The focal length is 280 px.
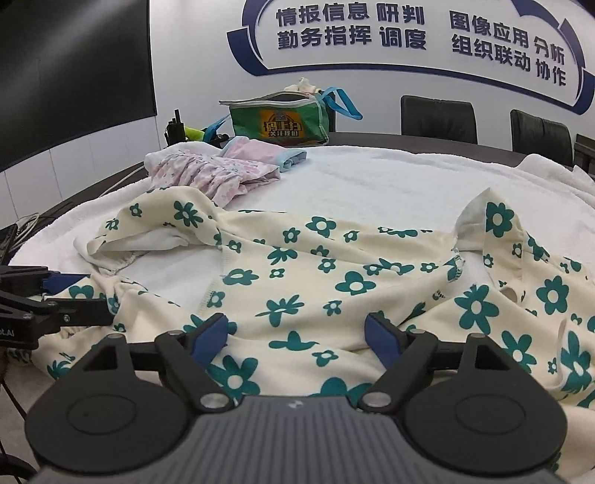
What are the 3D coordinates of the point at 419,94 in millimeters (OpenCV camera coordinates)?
(1072, -1418, 2009)

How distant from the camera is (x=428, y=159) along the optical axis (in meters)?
0.51

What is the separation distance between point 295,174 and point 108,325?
1.224ft

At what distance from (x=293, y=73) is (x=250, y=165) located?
238.9 cm

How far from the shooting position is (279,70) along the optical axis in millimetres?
2237

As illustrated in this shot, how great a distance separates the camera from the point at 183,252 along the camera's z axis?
0.25 meters

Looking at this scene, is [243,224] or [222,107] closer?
[243,224]

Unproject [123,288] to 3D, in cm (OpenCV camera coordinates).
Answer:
(-12.5, 2.5, 16.8)

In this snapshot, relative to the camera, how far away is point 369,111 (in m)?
2.23

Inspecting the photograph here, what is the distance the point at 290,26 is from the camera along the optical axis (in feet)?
6.45

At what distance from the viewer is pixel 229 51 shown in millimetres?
2202

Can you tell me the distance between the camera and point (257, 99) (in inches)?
26.78

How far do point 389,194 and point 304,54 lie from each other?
2487 mm

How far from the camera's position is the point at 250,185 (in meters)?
0.40

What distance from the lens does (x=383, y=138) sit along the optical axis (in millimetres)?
822

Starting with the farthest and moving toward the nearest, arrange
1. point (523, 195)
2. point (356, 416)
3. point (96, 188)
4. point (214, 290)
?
point (96, 188) > point (523, 195) > point (214, 290) > point (356, 416)

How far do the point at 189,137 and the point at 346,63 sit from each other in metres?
1.93

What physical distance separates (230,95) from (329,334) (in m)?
2.95

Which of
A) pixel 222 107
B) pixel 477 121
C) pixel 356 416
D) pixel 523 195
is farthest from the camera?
pixel 222 107

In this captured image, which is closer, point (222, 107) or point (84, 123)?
point (84, 123)

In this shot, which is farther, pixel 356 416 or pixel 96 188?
pixel 96 188

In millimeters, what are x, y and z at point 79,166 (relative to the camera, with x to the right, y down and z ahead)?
(-1624, -639, 1493)

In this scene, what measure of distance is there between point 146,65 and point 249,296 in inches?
110.98
